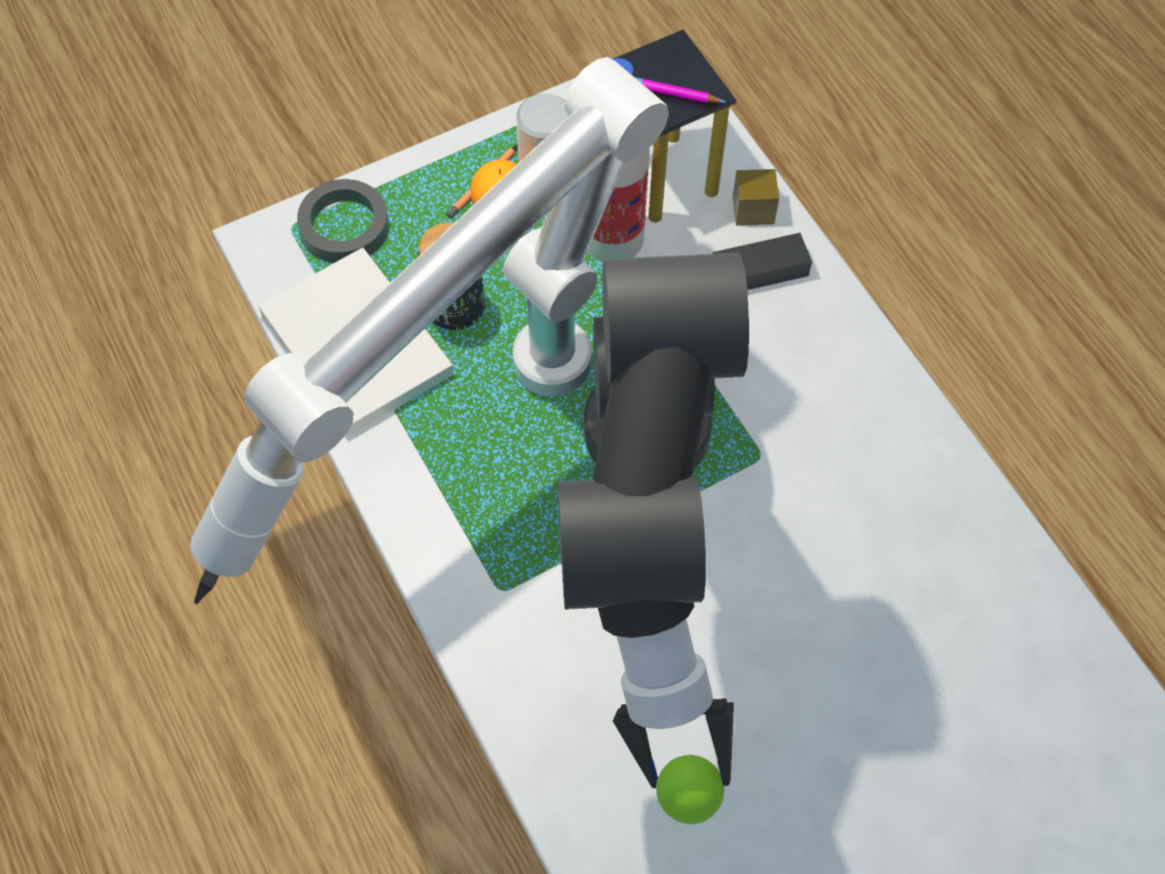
**Let me know whether the block seen at (774, 260) is farther from the camera than 0.7 metres.**
Yep.

**which is deeper the spot at pixel (257, 65) or the spot at pixel (105, 627)**
The spot at pixel (257, 65).

**Quick one: depth of the pen seen at (680, 91)?**
1.74 metres.

**Need to know the nearer one: the spot at pixel (27, 336) or the spot at pixel (285, 391).**
The spot at pixel (285, 391).

